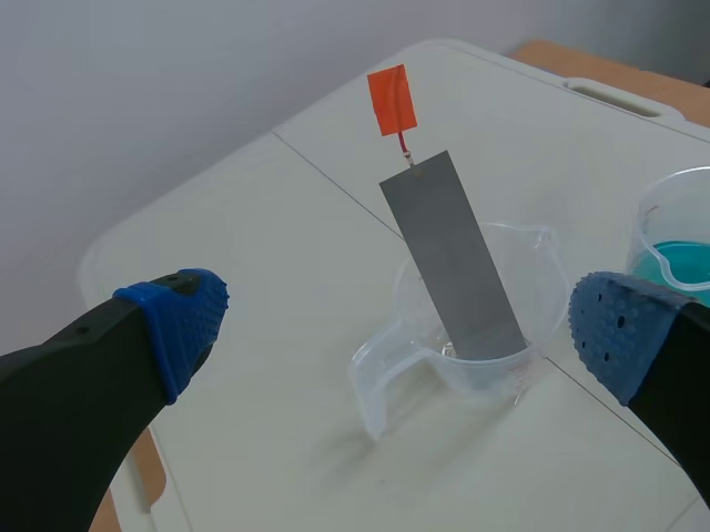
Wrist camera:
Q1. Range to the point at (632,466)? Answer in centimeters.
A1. 24.8

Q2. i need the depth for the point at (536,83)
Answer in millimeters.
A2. 488

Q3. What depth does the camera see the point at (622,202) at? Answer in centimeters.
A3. 36.1

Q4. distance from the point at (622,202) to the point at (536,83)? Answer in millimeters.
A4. 201

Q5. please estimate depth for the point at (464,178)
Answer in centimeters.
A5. 42.2

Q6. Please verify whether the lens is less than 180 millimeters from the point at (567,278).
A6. no

